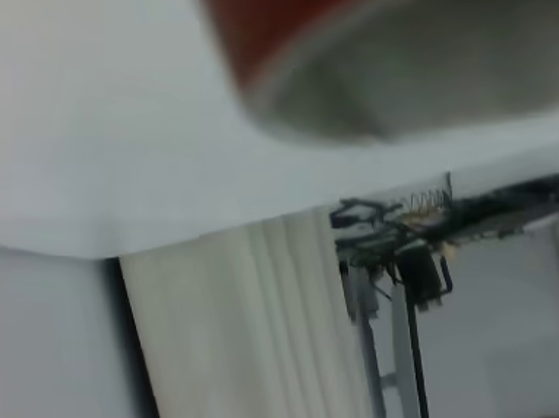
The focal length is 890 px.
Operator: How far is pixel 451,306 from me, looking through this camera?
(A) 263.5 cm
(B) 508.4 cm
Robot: A
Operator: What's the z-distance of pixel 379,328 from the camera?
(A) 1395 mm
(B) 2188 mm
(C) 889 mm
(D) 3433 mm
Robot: B
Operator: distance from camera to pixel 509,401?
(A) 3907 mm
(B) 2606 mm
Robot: B
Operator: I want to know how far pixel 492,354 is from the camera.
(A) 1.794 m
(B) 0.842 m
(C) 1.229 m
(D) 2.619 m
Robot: D
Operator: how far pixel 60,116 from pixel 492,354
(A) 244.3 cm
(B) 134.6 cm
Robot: A
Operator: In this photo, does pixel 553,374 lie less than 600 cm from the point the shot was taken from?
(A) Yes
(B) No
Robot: A
